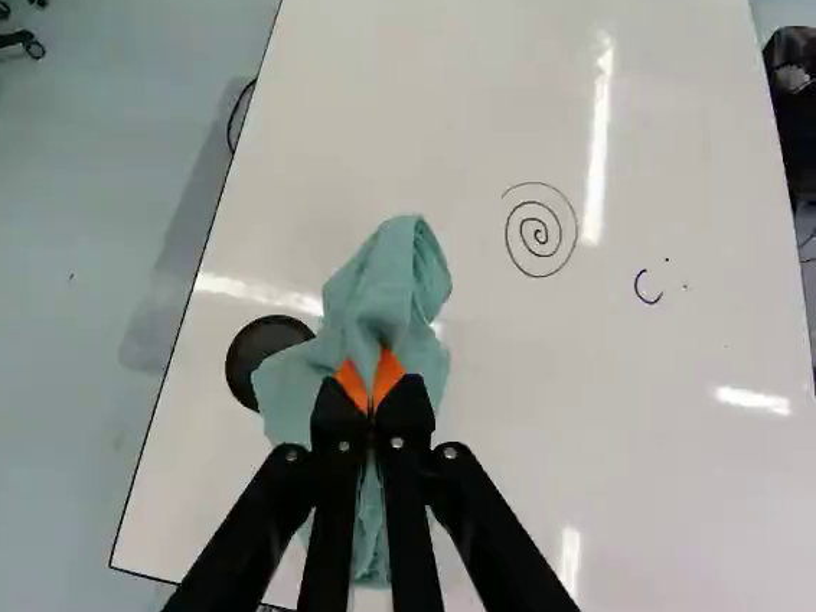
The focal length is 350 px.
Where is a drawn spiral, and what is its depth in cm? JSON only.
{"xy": [542, 225], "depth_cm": 34.8}
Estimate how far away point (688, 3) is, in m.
0.420
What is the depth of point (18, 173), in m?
1.259
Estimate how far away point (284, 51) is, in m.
0.397
